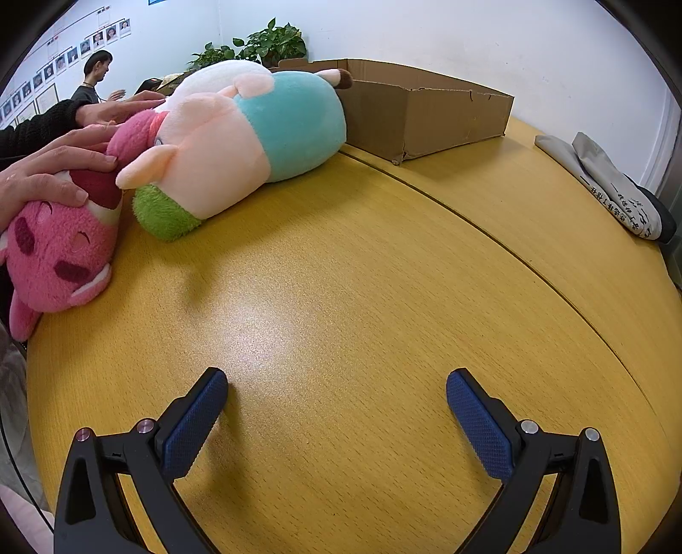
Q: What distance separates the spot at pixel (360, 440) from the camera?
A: 10.4 centimetres
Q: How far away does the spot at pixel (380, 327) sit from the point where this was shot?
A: 13.8 centimetres
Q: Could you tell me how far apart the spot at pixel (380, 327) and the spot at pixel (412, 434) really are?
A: 5.8 centimetres
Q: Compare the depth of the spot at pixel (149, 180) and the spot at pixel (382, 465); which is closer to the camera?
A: the spot at pixel (382, 465)
